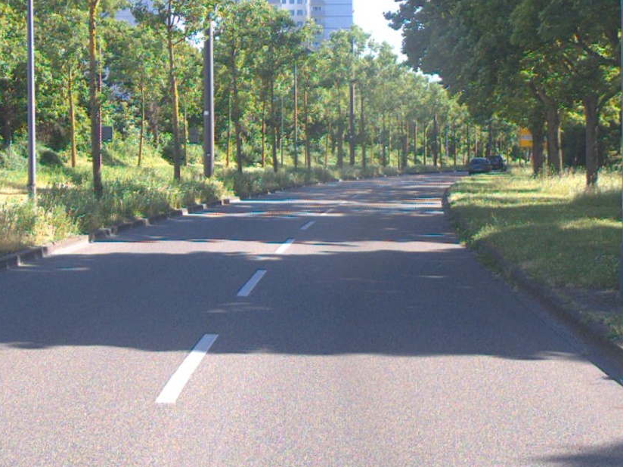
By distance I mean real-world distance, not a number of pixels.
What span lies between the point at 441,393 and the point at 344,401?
33.1 inches

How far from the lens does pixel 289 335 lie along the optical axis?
10.7 m

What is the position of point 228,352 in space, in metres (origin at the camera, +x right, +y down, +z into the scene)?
(-0.65, 0.89, 9.66)

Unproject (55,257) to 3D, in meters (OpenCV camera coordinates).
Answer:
(-3.67, 0.34, 17.34)

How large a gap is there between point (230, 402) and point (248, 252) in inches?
445

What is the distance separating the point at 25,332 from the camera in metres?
10.3

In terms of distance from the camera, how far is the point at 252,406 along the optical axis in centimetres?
766

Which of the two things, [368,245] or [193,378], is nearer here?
[193,378]

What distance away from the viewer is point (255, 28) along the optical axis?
4469 cm

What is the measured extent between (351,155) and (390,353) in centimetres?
7008

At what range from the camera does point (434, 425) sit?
724cm

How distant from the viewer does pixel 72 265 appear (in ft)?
53.4

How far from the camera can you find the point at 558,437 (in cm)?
710

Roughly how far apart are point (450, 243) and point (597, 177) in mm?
15951

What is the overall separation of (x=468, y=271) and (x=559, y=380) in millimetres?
8133

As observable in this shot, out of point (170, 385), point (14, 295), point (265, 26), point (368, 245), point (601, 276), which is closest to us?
point (170, 385)

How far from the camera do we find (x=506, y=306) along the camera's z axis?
13.2m

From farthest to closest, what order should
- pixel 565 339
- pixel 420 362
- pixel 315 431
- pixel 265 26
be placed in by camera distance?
1. pixel 265 26
2. pixel 565 339
3. pixel 420 362
4. pixel 315 431

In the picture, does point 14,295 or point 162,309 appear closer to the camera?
point 162,309

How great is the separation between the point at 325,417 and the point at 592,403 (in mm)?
1855

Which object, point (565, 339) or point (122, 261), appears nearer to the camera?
point (565, 339)

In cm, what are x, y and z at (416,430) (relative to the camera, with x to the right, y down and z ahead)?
(59, 107, 718)

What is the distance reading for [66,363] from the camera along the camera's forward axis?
8.92 meters
